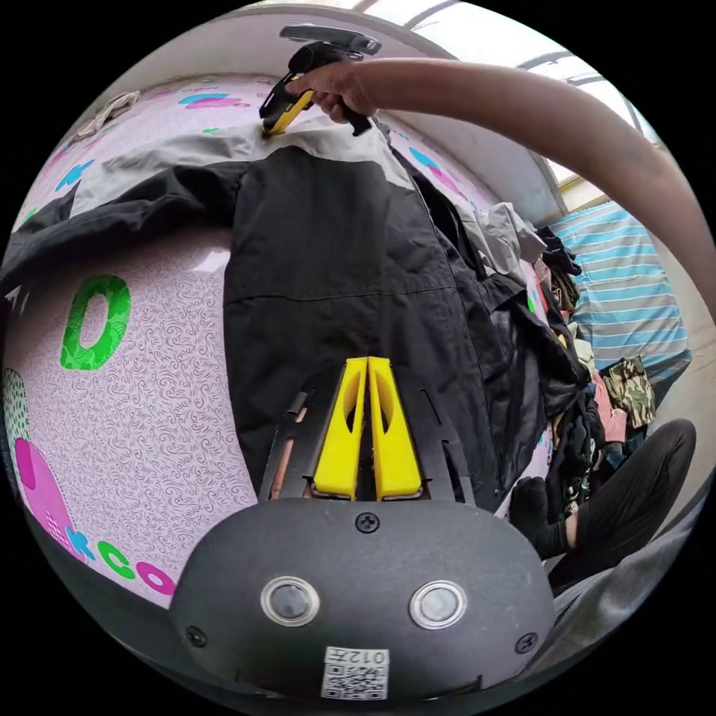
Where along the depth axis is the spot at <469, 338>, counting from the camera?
Around 0.303m.

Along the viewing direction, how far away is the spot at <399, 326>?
0.221m.

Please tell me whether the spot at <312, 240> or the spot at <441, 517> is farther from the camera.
That would be the spot at <312, 240>.

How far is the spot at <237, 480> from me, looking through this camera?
The camera is 0.140m from the spot at <237, 480>.

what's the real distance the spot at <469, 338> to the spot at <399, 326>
~0.153m

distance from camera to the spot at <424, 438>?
It's about 0.076m away.

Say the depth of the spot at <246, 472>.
Approximately 0.145m.

